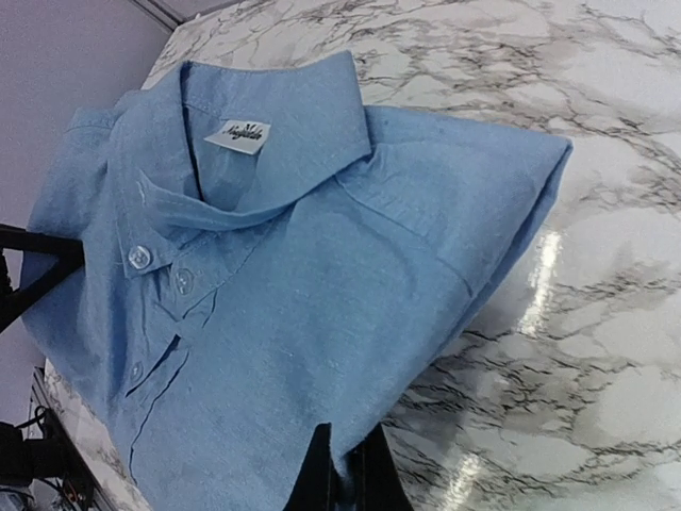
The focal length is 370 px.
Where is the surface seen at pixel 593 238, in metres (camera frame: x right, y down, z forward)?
(0.153, -0.008, 0.178)

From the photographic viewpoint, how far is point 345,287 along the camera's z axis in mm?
118

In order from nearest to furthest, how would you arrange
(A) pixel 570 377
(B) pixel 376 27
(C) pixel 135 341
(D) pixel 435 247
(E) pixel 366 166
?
(D) pixel 435 247 → (E) pixel 366 166 → (A) pixel 570 377 → (C) pixel 135 341 → (B) pixel 376 27

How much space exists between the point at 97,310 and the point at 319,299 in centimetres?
15.8

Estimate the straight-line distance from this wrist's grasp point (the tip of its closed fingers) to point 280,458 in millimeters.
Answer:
36

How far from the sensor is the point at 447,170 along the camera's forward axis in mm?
108

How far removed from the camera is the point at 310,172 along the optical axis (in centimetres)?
13.3

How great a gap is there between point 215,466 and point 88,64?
675mm

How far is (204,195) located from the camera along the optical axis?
0.570 feet

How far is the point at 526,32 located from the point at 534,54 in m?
0.027

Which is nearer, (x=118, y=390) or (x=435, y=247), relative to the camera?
(x=435, y=247)

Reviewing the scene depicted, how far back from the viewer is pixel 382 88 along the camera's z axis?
279mm

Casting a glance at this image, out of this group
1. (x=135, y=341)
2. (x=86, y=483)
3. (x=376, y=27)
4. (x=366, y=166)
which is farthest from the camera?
(x=86, y=483)

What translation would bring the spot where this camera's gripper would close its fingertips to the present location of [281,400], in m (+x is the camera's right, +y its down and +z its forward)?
(-0.019, 0.000, 0.028)

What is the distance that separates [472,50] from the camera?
0.812 feet

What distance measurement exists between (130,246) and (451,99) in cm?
23.8

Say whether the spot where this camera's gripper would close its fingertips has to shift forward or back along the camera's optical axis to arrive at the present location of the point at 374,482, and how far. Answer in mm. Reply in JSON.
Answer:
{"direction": "back", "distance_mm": 28}

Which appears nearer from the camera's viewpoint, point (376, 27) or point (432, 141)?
point (432, 141)

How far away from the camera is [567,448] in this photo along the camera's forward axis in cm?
15.4

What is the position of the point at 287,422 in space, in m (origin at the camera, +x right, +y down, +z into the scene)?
(-0.015, 0.059, 0.117)

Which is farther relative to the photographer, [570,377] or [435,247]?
[570,377]

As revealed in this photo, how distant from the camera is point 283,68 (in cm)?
34.8

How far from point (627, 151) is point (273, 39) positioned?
37.5 cm

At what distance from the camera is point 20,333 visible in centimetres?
49.0

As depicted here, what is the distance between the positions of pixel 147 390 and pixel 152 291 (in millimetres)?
55

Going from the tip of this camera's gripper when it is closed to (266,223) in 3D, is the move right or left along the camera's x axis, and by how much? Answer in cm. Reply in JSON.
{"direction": "left", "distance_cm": 2.7}

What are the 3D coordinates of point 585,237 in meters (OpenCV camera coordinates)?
(0.149, -0.009, 0.180)
